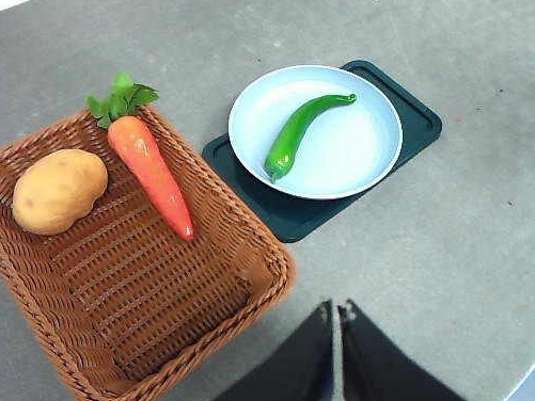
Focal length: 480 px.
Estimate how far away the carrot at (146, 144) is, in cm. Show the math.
Actual size ≈ 15.3 cm
Endpoints: (113, 85), (191, 221)
Size in the image = √((191 − 113)² + (221 − 85)²) = 157 px
Distance = focal length × actual size ÷ size in the image = 480 × 15.3 ÷ 157 = 46.8 cm
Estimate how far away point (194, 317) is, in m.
0.446
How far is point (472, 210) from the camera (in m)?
0.552
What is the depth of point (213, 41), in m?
0.666
